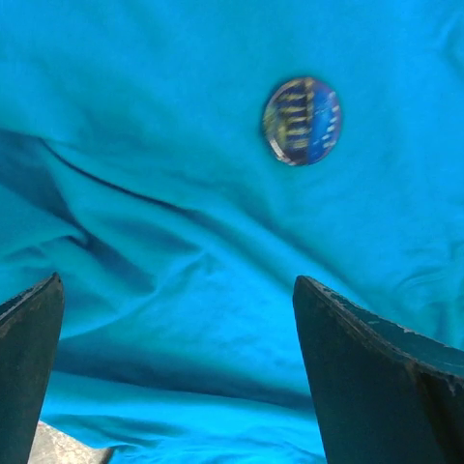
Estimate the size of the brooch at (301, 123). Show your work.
Actual size: about 4.4 cm
Opposite edges: (301, 76), (301, 165)
Size in pixels = 165 - 76 = 89 px
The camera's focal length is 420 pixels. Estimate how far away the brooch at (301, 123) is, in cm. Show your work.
Depth = focal length * actual size / size in pixels = 420 * 4.4 / 89 = 20.8 cm
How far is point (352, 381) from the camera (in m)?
0.10
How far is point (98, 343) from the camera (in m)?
0.22
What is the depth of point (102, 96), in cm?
18.5
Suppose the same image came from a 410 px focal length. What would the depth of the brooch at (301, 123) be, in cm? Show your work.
Depth = focal length * actual size / size in pixels = 410 * 4.4 / 89 = 20.3 cm
